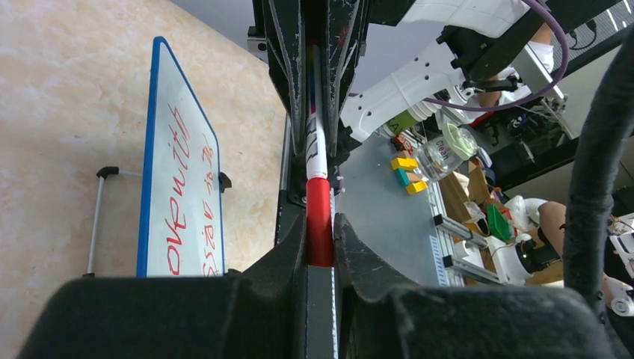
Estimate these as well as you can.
Prompt: I'd like the distance from the camera to the spot at pixel [131, 66]. No need to be exact.
Response: Somewhere near 0.51 m.

Prompt: The spot at pixel [516, 161]: how much farther than the spot at pixel [535, 205]? No need to be exact.
Response: 1.18 m more distance.

Prompt: Which object lies further away from the lens, the spot at pixel [105, 167] or the spot at pixel [17, 269]?
Response: It would be the spot at pixel [105, 167].

Prompt: Q: distance between the spot at pixel [516, 161] and the spot at pixel [25, 245]? No need to be exact.
Response: About 4.86 m, straight-line.

Prompt: How far into the scene is the spot at pixel [173, 137], counting from the camera? No need to be exact.
Response: It's roughly 0.32 m from the lens.

Prompt: Depth reading at the spot at pixel [25, 245]? No need to be exact.
Response: Roughly 0.33 m from the viewpoint.

Prompt: Checking: how far is the spot at pixel [173, 137] from the spot at pixel [105, 167]? No need to be exact.
Response: Roughly 0.15 m.

